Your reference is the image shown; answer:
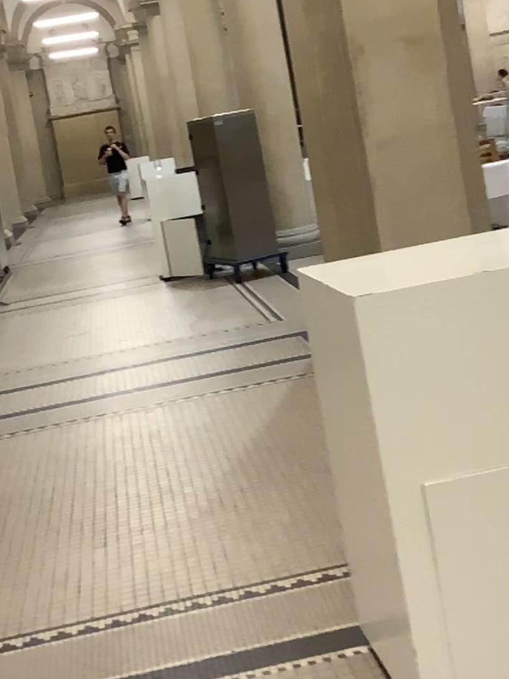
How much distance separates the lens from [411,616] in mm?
2531

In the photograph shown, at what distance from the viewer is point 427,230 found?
3167 millimetres

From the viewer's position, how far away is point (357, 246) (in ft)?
10.4

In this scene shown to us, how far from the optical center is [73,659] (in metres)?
3.26

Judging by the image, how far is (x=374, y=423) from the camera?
2.48m

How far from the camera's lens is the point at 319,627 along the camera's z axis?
3.20m

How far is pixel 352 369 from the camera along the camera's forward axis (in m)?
2.54

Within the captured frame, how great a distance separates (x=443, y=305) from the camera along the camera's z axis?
242 centimetres

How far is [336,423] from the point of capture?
276 centimetres
